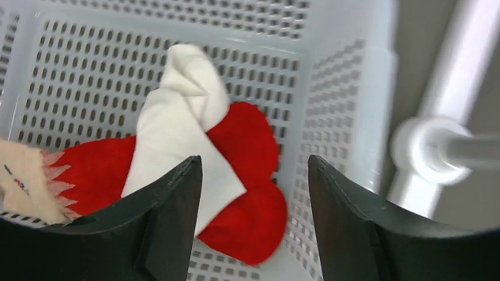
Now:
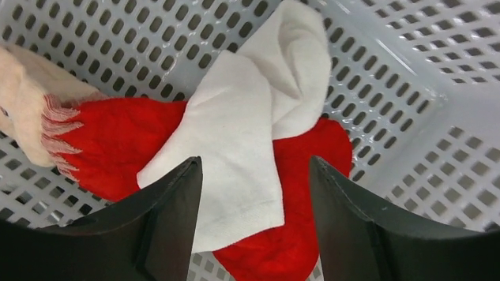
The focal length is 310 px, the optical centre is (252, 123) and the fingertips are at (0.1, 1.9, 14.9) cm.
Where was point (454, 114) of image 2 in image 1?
[312, 57]
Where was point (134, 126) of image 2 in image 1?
[105, 157]
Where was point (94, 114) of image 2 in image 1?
[75, 155]
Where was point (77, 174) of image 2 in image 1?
[77, 206]
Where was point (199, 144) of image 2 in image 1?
[154, 152]
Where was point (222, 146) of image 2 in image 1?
[170, 148]
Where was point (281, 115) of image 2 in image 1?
[198, 110]
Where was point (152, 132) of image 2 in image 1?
[119, 158]
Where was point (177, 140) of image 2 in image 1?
[138, 155]
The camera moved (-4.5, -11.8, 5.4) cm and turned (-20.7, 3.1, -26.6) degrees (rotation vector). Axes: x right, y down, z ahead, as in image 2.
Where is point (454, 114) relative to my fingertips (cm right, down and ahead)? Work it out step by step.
Match in image 1: (312, 57)
Lens distortion: small
With the camera's turn undone = (312, 57) rotated by (20.7, -3.1, 26.6) degrees = (356, -33)
Parallax in y = -33 - 114 = -147 px
Pixels from centre = -33 - 123 = -156 px
Depth = (focal length * move down - pixels from centre * move ahead) / parallax = (310 * (-11.8) - (-156) * 5.4) / (-147) = (-3658 - (-842.4)) / (-147) = -2815.6 / (-147) = 19.2 cm
Right of the camera: about 12.7 cm
Down from the camera: about -0.6 cm
From the fingertips = (right, down, depth) - fingertips = (12.7, -0.6, 19.2) - (0.1, 1.9, 14.9) = (12.6, -2.5, 4.3) cm
Would the fingertips close on that exact spot? no
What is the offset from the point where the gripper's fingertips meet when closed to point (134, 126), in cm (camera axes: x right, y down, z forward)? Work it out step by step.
Match in image 1: (105, 157)
Lens distortion: small
With the camera's turn undone = (105, 157) rotated by (20.7, -3.1, 26.6) degrees = (101, -36)
Parallax in y = -36 - 126 = -162 px
Pixels from centre = -36 - 123 = -159 px
Depth = (focal length * move down - pixels from centre * move ahead) / parallax = (310 * (-11.8) - (-159) * 5.4) / (-162) = (-3658 - (-858.6)) / (-162) = -2799.4 / (-162) = 17.3 cm
Right of the camera = (x - centre x) * depth / focal length = (134 - 252) * 17.3 / 310 = -6.6 cm
Down from the camera = (y - centre y) * depth / focal length = (126 - 123) * 17.3 / 310 = 0.2 cm
From the fingertips = (right, down, depth) - fingertips = (-6.6, 0.2, 17.3) - (0.1, 1.9, 14.9) = (-6.7, -1.7, 2.4) cm
Would the fingertips close on that exact spot? no
